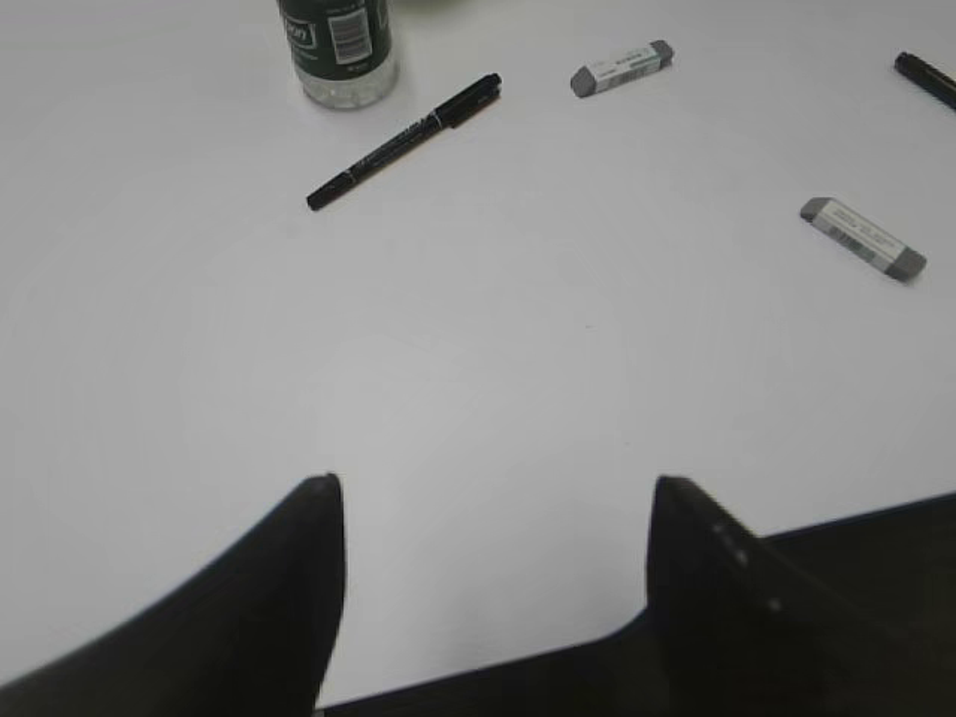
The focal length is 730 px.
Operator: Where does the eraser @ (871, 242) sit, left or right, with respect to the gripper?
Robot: right
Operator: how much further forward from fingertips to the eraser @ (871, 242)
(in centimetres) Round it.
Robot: roughly 28 centimetres
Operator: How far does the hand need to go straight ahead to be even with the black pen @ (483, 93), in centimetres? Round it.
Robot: roughly 36 centimetres
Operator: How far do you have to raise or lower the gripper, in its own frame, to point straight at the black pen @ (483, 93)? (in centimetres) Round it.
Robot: up: 5 centimetres
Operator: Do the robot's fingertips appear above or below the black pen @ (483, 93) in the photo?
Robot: below
